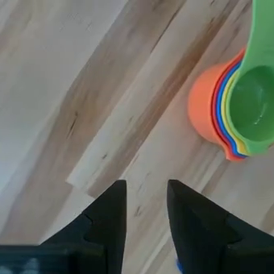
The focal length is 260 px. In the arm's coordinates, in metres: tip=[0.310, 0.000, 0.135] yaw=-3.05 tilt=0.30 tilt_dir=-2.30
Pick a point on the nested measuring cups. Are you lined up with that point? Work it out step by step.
Nested measuring cups: pixel (245, 109)
Where the gripper would land: (102, 145)
Gap right in the picture: about 0.125 m
Gap up in the picture: about 0.035 m
Picture right, in the arm's axes = (cos(yaw), sin(yaw)) = (cos(-3.05), sin(-3.05)) = (-0.996, -0.091)
Picture up, in the arm's axes = (-sin(yaw), cos(yaw)) = (0.091, -0.996)
Move = gap right * picture right + gap up * picture up = 0.125 * (-0.996, -0.091) + 0.035 * (0.091, -0.996) = (-0.121, -0.046) m
Target = tip + move = (0.310, 0.000) + (-0.121, -0.046) = (0.189, -0.046) m
Length of the move = sqrt((-0.121)^2 + (-0.046)^2) = 0.129 m
Lined up (within 0.02 m)? 0.129 >= 0.02, so no
